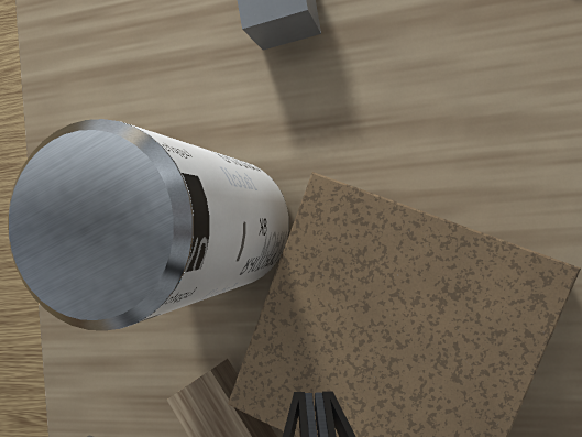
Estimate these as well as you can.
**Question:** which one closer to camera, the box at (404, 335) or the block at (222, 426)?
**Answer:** the box

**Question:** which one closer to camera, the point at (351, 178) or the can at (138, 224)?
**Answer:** the can at (138, 224)

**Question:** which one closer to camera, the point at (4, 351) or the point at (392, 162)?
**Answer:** the point at (392, 162)

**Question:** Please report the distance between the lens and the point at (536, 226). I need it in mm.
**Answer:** about 241 mm

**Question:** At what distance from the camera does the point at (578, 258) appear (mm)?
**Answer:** about 237 mm

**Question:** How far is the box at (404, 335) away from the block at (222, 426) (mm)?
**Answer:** about 102 mm

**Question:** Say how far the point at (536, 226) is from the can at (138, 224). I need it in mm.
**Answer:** about 178 mm

